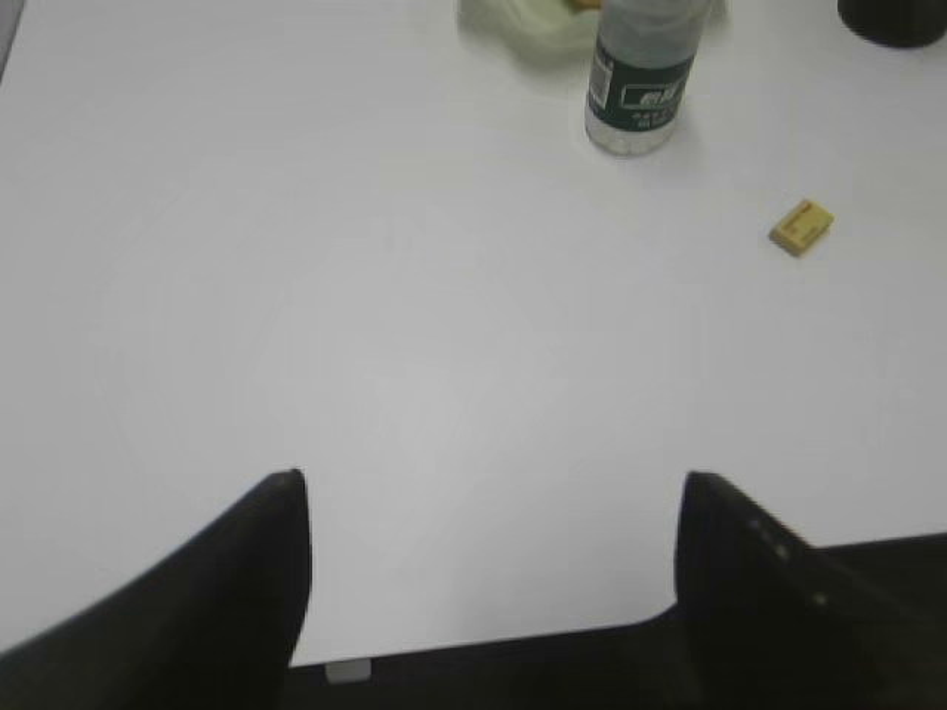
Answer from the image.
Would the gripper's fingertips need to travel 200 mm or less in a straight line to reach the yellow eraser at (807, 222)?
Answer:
no
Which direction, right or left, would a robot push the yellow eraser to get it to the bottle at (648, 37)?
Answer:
left
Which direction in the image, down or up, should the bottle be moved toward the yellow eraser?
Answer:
down
